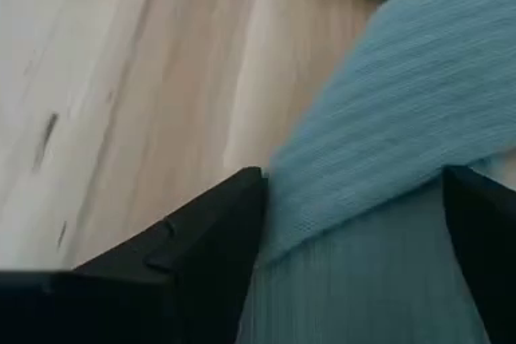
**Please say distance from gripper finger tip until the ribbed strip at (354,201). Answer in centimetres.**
0.9

